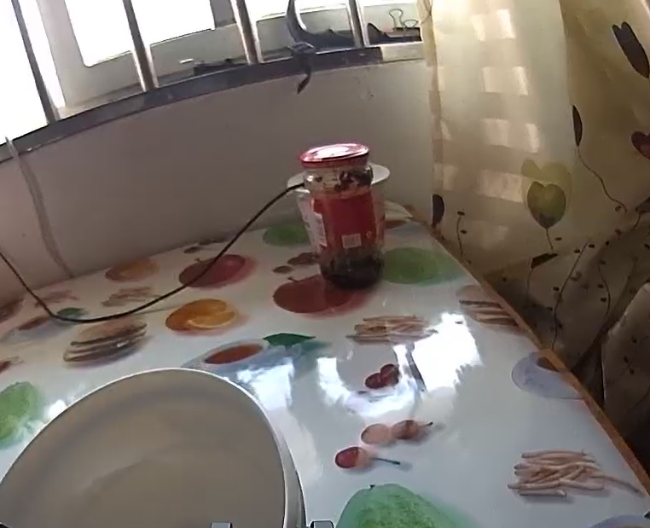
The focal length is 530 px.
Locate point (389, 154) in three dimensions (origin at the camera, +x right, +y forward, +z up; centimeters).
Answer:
(9.1, 72.6, 15.6)

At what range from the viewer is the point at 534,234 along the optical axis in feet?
1.865

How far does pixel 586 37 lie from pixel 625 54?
69 millimetres

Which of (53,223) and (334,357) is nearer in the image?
(334,357)

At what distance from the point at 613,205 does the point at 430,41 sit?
0.280 m

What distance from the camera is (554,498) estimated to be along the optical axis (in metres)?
0.263

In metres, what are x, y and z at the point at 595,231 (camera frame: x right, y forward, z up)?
(0.303, 0.538, 0.053)

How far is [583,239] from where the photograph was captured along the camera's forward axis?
0.543 meters

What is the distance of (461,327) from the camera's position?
1.424 ft

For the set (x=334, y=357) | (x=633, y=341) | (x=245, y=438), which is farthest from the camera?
(x=633, y=341)

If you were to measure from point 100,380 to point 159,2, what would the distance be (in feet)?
1.836

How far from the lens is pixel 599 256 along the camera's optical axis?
545 millimetres

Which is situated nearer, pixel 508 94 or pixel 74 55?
pixel 508 94

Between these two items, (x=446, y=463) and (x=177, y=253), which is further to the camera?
(x=177, y=253)

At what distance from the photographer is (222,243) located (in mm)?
704

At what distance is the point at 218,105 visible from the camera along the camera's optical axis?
0.665m

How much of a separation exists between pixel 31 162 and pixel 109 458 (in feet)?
2.057

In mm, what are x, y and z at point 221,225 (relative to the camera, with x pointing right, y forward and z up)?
(-142, 725, 56)

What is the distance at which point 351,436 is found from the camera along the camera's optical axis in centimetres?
33.7

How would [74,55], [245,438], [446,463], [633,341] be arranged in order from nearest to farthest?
[245,438]
[446,463]
[633,341]
[74,55]

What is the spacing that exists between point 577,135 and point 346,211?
0.979ft

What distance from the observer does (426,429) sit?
13.04 inches

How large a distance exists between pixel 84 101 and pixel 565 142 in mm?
622
